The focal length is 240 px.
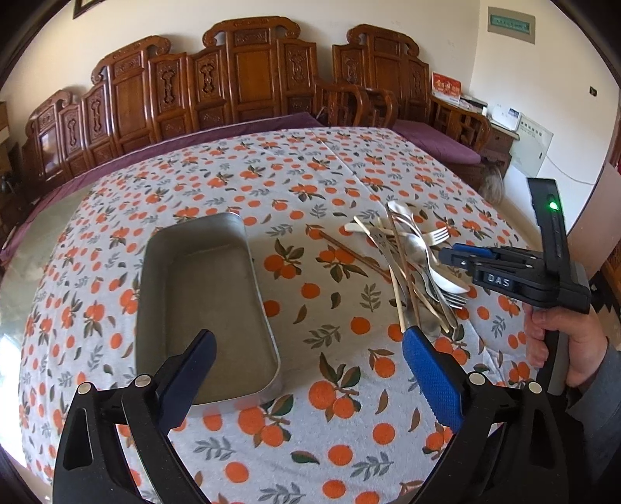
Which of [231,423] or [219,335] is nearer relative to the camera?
[231,423]

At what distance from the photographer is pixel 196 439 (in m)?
0.152

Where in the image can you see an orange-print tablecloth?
(310,186)

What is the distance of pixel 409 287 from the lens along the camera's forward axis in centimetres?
25.8

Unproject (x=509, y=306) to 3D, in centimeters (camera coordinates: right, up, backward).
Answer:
(28.8, -6.1, -25.0)

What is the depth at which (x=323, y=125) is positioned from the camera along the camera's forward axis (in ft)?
3.222

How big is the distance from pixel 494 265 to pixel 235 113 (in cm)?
131.4

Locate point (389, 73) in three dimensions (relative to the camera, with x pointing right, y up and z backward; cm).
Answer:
(49.6, 118.9, -107.8)

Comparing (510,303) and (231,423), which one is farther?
(510,303)

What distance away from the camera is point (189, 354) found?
0.286 ft

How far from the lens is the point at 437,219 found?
1.208 ft

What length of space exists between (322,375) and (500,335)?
23.3cm

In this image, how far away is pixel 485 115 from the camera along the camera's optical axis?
114.9 cm

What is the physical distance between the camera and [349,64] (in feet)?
3.342

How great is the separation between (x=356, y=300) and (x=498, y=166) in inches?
70.97

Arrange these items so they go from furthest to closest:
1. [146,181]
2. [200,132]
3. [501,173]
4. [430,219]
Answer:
[501,173] > [200,132] > [146,181] > [430,219]

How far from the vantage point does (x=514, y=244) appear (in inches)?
13.48

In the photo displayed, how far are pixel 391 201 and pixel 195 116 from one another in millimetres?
1165
